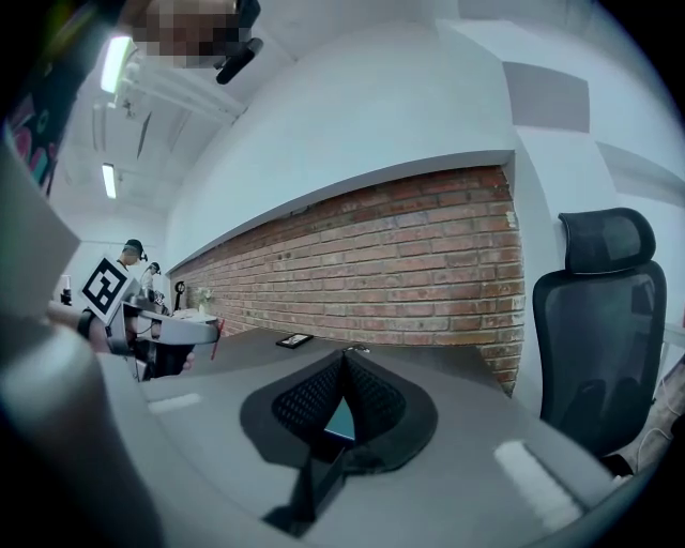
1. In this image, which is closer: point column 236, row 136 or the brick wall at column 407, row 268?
brick wall at column 407, row 268
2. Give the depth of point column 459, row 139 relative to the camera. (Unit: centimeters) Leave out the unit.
37.0
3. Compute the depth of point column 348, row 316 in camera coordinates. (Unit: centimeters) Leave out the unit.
69.2
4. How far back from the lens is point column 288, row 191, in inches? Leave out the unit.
27.0
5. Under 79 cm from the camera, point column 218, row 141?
no
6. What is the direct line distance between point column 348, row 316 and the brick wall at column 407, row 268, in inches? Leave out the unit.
12.7
